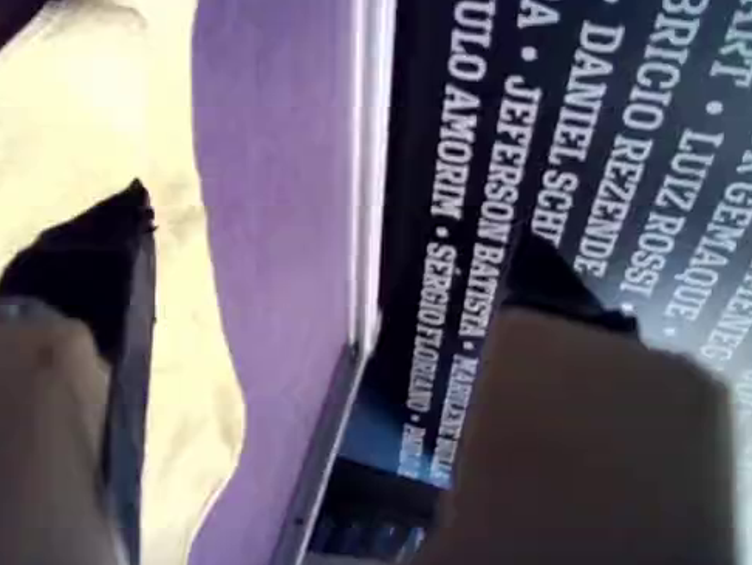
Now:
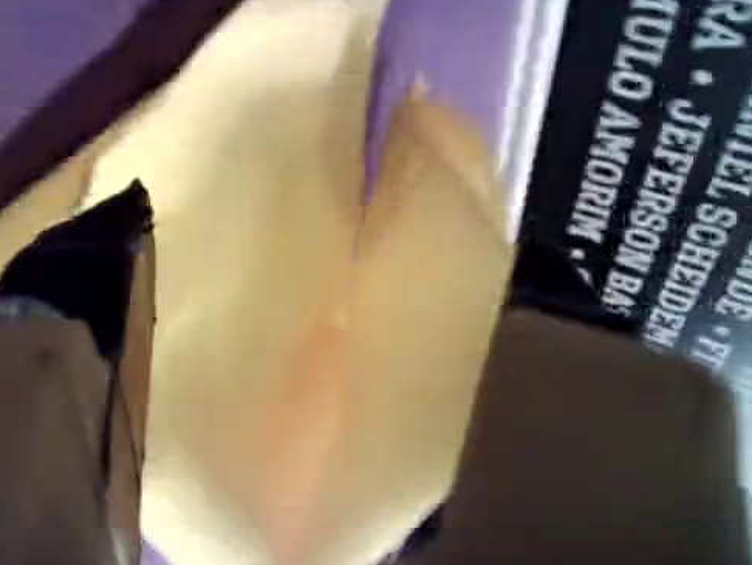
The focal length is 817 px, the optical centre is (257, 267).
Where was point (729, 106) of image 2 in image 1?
[555, 78]
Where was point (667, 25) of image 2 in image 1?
[490, 8]
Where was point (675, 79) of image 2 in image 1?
[505, 57]
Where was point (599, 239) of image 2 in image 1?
[459, 215]
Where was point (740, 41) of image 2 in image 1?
[555, 16]
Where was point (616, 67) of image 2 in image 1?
[452, 51]
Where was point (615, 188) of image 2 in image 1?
[466, 165]
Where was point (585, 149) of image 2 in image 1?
[435, 132]
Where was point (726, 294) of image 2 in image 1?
[579, 253]
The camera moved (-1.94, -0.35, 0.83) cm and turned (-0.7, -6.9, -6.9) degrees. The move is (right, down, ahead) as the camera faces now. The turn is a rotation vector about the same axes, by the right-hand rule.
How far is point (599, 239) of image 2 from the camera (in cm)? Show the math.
Match in image 1: (459, 215)
Lens distortion: small
Corrected for the turn = (459, 215) rotated by (0.7, 6.9, 6.9) degrees = (573, 234)
Parallax in x = 573 − 599 = -26 px
Pixels from centre = 573 − 257 = 316 px
Depth = (focal length × move right − pixels from centre × move ahead) ÷ parallax = (817 × (-1.94) − 316 × 0.83) ÷ (-26) = (-1584.98 − 262.28) ÷ (-26) = -1847.26 ÷ (-26) = 71.0 cm
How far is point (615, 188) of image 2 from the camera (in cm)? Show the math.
Match in image 1: (466, 165)
Lens distortion: small
Corrected for the turn = (466, 165) rotated by (0.7, 6.9, 6.9) degrees = (587, 184)
Parallax in x = 587 − 615 = -28 px
Pixels from centre = 587 − 257 = 330 px
Depth = (focal length × move right − pixels from centre × move ahead) ÷ parallax = (817 × (-1.94) − 330 × 0.83) ÷ (-28) = (-1584.98 − 273.9) ÷ (-28) = -1858.88 ÷ (-28) = 66.4 cm
